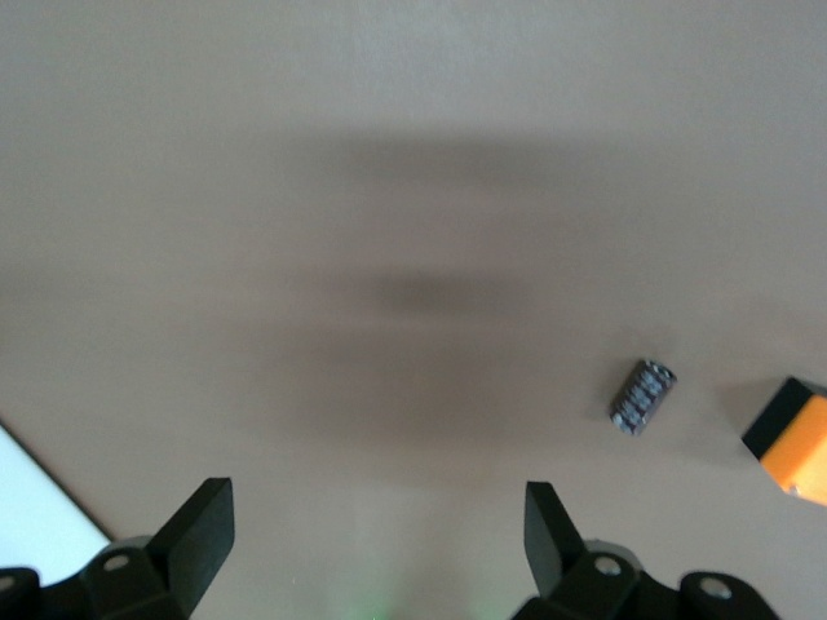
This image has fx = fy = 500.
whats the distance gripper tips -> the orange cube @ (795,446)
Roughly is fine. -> 0.41 m
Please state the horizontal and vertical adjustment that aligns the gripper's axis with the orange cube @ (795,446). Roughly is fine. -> right: 0.33 m; down: 0.08 m
